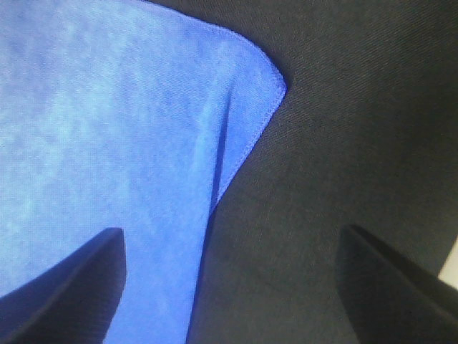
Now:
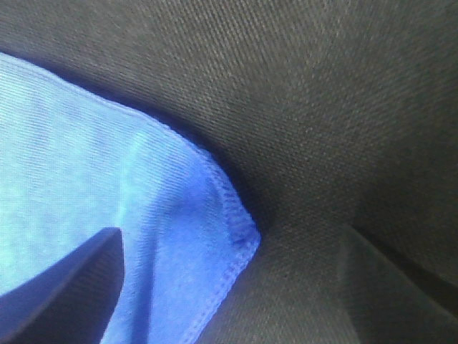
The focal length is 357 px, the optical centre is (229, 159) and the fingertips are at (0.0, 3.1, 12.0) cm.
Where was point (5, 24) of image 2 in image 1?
out of view
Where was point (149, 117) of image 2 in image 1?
[230, 30]
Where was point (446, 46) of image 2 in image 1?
out of view
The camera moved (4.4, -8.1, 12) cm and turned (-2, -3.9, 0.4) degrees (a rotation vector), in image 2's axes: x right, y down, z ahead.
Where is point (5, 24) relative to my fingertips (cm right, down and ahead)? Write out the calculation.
Match in image 1: out of view, so can't triangulate
Depth ≈ 13.1 cm
Right of the camera = (x - centre x) × depth / focal length = (5 - 229) × 13.1 / 357 = -8.2 cm
Down from the camera = (y - centre y) × depth / focal length = (24 - 159) × 13.1 / 357 = -5.0 cm
From the fingertips = (right, down, depth) - fingertips = (-8.2, -5.0, 13.1) - (0.0, 3.1, 12.0) = (-8.2, -8.1, 1.1) cm
If I closed now, would that point be between the fingertips? no
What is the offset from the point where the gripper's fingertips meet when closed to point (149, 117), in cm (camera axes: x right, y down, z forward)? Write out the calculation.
Match in image 1: (230, 30)
Lens distortion: small
Without the rotation = (230, 30) rotated by (2, 3.9, -0.4) degrees = (254, 15)
Parallax in x = 254 - 149 = 105 px
Pixels from centre = 254 - 229 = 25 px
Depth = (focal length × move right - pixels from centre × move ahead) / parallax = (357 × 4.4 - 25 × 12) / 105 = (1570.8 - 300) / 105 = 1270.8 / 105 = 12.1 cm
Right of the camera = (x - centre x) × depth / focal length = (149 - 229) × 12.1 / 357 = -2.7 cm
Down from the camera = (y - centre y) × depth / focal length = (117 - 159) × 12.1 / 357 = -1.4 cm
From the fingertips = (right, down, depth) - fingertips = (-2.7, -1.4, 12.1) - (0.0, 3.1, 12.0) = (-2.7, -4.5, 0.1) cm
If I closed now, would that point be between the fingertips? no
